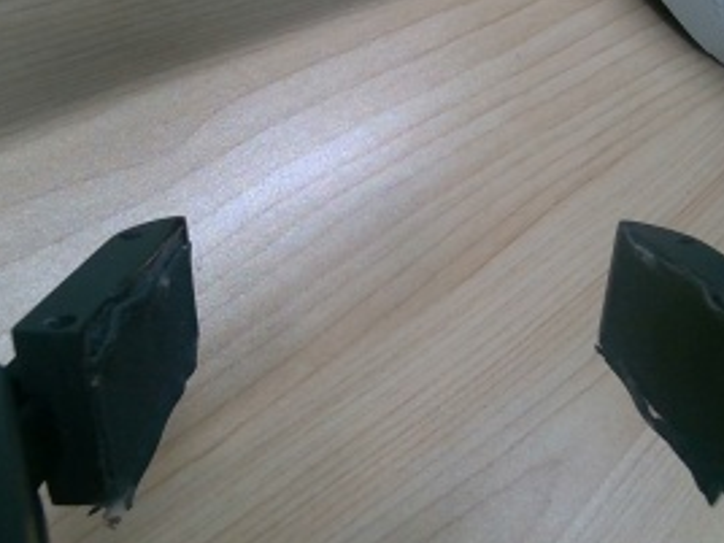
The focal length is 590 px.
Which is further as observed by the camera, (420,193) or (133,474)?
(420,193)

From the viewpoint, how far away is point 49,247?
13.2 centimetres

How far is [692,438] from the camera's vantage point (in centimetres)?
8.4

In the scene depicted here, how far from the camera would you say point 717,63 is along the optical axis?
235 mm

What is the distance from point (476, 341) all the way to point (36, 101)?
0.127m

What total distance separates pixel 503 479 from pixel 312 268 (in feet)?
0.239

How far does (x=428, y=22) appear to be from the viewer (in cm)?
19.0

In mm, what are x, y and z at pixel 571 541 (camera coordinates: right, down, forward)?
(54, 70, 151)

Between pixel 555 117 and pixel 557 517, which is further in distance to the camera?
pixel 555 117

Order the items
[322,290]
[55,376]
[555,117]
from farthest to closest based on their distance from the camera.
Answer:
1. [555,117]
2. [322,290]
3. [55,376]

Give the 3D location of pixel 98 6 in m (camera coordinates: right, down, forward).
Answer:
(-0.070, -0.070, 0.154)

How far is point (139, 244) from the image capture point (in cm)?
9.2

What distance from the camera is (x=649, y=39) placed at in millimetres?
225

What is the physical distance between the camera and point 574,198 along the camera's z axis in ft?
0.613

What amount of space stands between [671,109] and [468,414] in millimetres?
146

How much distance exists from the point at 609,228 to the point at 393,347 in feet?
0.286

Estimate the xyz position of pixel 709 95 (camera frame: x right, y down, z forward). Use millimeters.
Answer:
(136, -69, 226)

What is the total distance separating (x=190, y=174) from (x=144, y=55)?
36 millimetres

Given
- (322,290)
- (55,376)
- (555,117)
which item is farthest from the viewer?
(555,117)

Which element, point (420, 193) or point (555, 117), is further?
point (555, 117)

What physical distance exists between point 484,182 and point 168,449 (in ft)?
0.375

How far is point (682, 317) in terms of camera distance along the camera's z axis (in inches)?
3.30

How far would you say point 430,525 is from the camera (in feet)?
0.461
